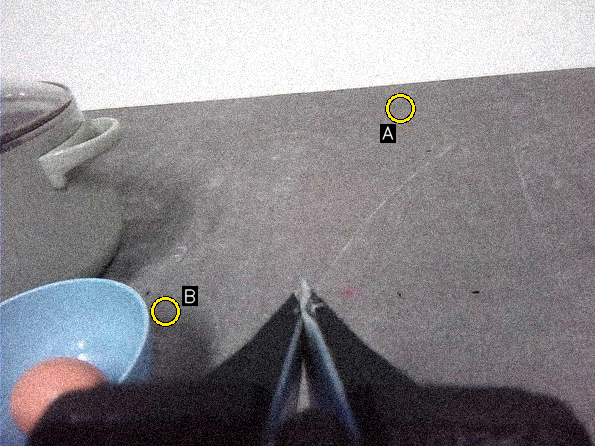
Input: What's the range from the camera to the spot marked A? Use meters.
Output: 0.637 m
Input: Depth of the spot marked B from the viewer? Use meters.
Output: 0.318 m
